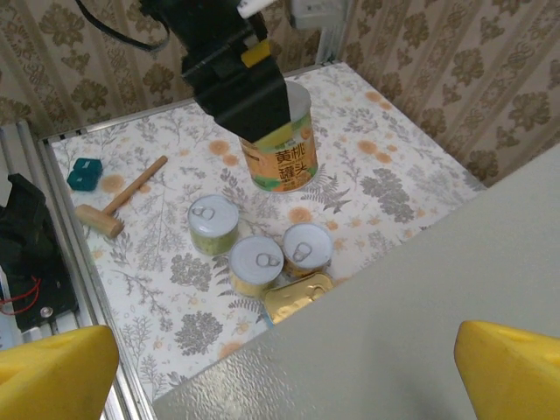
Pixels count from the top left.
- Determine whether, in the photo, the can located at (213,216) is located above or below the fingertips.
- Above.
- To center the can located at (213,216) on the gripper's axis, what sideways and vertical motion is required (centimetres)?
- Left by 10.0 centimetres, down by 15.0 centimetres.
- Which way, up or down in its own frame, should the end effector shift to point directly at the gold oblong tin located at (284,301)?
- Down.
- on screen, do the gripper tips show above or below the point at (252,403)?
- Above.
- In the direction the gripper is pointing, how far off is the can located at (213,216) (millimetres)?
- 383 millimetres.
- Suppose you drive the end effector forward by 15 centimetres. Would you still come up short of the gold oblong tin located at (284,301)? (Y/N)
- Y.
